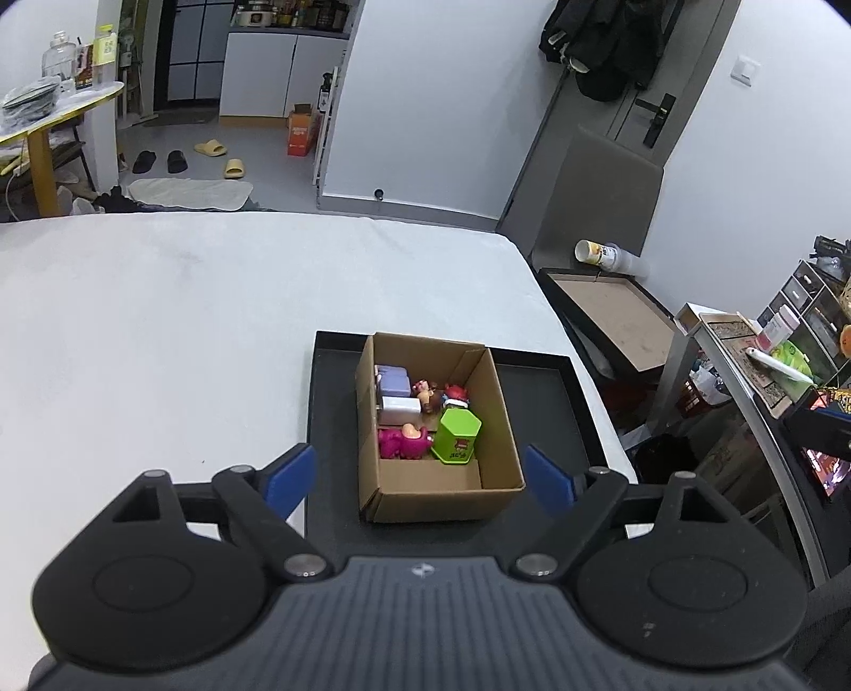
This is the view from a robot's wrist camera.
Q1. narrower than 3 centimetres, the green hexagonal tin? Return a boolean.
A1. False

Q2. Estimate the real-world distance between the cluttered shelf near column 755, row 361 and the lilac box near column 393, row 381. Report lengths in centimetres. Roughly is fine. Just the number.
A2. 58

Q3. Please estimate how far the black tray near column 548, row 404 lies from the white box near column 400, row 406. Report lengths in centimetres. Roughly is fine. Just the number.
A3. 27

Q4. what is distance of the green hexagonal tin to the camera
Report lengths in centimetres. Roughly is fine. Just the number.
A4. 45

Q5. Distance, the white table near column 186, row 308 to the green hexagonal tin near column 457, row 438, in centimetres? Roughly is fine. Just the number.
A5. 45

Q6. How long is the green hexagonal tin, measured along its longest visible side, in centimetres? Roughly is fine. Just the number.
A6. 7

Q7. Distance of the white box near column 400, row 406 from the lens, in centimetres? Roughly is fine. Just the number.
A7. 47

